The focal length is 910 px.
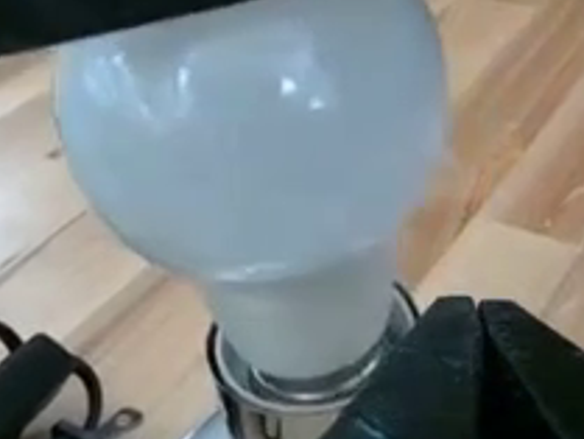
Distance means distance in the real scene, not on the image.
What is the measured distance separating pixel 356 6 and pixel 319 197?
0.079ft

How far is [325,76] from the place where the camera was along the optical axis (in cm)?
11.0

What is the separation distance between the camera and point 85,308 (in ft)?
0.987

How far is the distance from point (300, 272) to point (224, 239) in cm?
1.2

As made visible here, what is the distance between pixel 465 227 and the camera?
30.9 cm

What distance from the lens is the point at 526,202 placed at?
0.314 meters

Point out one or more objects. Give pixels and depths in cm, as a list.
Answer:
- frosted-white lightbulb (261, 130): 11.0 cm

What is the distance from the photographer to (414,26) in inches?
4.63

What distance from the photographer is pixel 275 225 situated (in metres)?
0.116

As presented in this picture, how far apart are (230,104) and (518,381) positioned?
0.049 m

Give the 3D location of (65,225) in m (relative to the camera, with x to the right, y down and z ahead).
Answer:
(-0.082, 0.002, 0.338)

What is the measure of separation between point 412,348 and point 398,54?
0.139ft

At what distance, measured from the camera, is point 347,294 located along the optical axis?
0.129 meters

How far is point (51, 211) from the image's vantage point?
348mm

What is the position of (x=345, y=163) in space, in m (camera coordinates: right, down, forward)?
(0.007, -0.007, 0.113)
